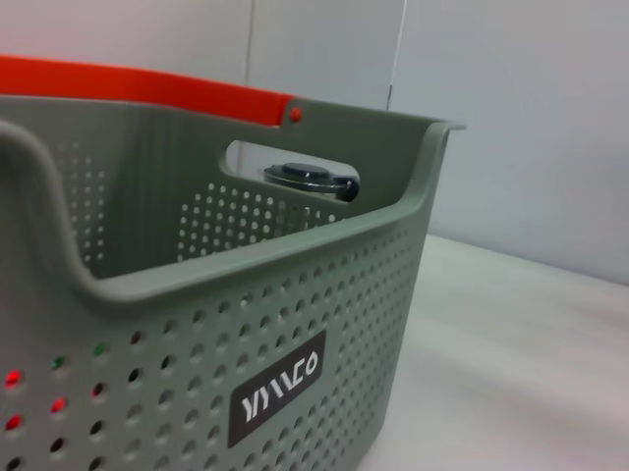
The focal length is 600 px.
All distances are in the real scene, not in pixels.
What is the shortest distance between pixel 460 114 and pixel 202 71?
47.1cm

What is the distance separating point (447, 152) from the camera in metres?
0.90

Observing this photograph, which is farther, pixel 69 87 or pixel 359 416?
pixel 69 87

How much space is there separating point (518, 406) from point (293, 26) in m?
0.44

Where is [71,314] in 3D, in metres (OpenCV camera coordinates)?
(-0.049, 0.016, 0.125)

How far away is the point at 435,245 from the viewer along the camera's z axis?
0.85 meters

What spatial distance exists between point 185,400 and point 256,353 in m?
0.03

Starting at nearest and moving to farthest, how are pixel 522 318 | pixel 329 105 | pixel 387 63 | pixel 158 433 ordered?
pixel 158 433 → pixel 329 105 → pixel 522 318 → pixel 387 63

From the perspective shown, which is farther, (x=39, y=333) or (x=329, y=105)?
(x=329, y=105)

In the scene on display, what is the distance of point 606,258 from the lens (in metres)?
0.81

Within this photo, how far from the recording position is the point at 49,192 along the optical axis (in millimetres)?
106

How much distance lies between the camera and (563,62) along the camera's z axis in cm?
80.3

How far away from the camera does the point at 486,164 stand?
2.863 feet

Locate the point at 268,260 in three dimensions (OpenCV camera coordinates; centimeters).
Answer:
(-1.1, 0.6, 16.5)

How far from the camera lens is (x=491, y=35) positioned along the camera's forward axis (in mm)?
844

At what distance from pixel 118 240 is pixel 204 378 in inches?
11.86

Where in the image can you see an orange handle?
[148,87]

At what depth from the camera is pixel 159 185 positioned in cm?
44.7
